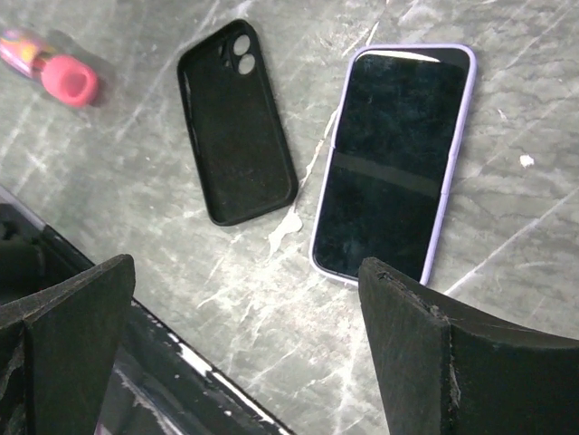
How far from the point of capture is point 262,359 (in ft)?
0.943

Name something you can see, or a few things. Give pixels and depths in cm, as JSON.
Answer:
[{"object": "lilac case", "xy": [447, 179], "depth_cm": 23.0}]

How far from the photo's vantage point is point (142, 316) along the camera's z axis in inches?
13.33

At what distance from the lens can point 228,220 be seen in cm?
29.8

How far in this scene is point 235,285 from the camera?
30.1cm

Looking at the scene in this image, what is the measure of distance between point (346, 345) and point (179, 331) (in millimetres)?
142

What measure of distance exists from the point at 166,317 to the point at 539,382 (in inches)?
12.30

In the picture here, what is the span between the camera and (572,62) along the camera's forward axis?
0.719ft

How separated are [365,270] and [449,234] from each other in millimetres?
122

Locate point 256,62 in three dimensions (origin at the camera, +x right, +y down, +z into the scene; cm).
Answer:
(-2.6, -11.8, 29.8)

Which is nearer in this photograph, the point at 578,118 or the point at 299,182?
the point at 578,118

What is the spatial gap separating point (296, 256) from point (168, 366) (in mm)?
150

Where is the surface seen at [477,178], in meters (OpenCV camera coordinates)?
(0.108, -0.023, 0.235)

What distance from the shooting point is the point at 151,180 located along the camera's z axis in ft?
1.123

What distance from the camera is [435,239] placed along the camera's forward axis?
23.3 cm

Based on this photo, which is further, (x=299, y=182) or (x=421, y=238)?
(x=299, y=182)

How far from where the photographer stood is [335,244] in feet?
0.845
